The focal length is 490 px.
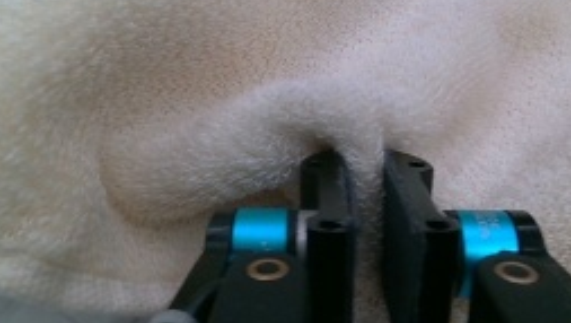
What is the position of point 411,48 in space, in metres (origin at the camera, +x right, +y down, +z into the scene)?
(0.033, -0.029, 0.124)

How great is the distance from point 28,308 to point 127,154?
0.033 metres

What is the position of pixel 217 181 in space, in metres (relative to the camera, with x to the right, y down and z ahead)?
(-0.013, 0.004, 0.096)

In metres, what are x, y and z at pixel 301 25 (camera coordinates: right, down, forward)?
(0.004, -0.036, 0.131)

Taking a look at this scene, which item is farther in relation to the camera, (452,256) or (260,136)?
(260,136)

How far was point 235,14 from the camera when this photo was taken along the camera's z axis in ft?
0.390

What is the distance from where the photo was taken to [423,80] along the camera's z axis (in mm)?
112

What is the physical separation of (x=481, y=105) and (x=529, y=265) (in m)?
0.060

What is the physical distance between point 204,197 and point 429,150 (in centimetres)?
5.1

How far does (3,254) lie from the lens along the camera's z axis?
87 millimetres

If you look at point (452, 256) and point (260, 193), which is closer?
point (452, 256)

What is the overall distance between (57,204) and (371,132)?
6.1 cm

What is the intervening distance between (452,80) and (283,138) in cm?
4.8

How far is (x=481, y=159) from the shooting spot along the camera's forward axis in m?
0.112

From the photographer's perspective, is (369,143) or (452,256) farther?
(369,143)

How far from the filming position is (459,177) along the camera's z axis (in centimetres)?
10.8

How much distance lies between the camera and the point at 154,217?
97 mm

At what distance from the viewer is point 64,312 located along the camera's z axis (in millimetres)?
87

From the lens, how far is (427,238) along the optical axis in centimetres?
7.4

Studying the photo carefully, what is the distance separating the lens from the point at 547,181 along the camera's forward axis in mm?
107
